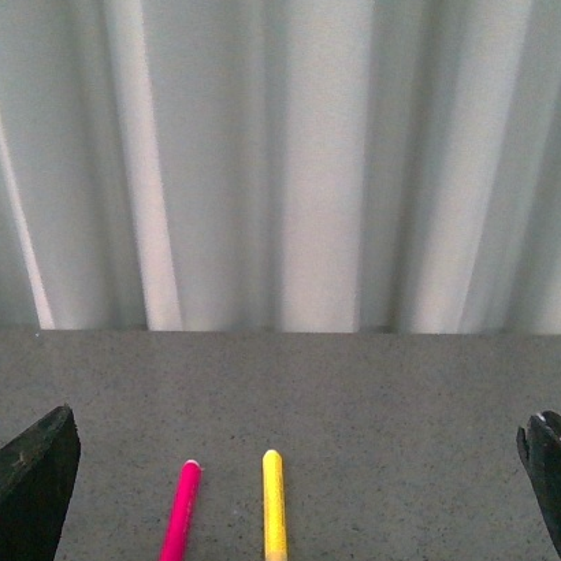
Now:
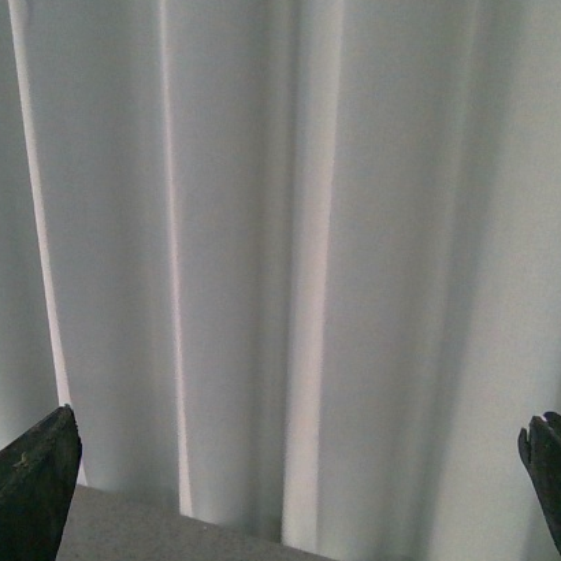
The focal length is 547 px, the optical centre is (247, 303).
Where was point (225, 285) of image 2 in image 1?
[33, 32]
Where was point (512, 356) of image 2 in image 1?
[329, 64]
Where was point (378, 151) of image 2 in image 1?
out of view
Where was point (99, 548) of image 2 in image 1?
out of view
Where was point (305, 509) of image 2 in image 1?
[164, 276]
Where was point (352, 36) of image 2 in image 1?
out of view
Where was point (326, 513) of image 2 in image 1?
[184, 275]
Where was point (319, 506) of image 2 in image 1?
[176, 268]
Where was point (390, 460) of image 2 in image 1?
[235, 206]
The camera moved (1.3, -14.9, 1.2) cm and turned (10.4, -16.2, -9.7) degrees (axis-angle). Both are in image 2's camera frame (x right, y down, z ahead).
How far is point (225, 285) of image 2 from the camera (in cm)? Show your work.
Same point in image 1: (33, 32)
Lens distortion: small
Without the rotation = (33, 32) rotated by (-10.4, 16.2, 9.7) degrees = (240, 142)
Disparity in y = 142 − 285 = -143 px
Pixels from centre = 142 − 303 = -161 px
Depth = (focal length × move down − pixels from centre × move ahead) ÷ disparity = (547 × (-14.9) − (-161) × 1.2) ÷ (-143) = (-8150.3 − (-193.2)) ÷ (-143) = -7957.1 ÷ (-143) = 55.6 cm
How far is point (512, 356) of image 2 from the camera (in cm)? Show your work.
Same point in image 1: (329, 64)
Lens distortion: small
Without the rotation = (329, 64) rotated by (-10.4, 16.2, 9.7) degrees = (522, 189)
Disparity in y = 189 − 356 = -167 px
Pixels from centre = 189 − 303 = -114 px
Depth = (focal length × move down − pixels from centre × move ahead) ÷ disparity = (547 × (-14.9) − (-114) × 1.2) ÷ (-167) = (-8150.3 − (-136.8)) ÷ (-167) = -8013.5 ÷ (-167) = 48.0 cm
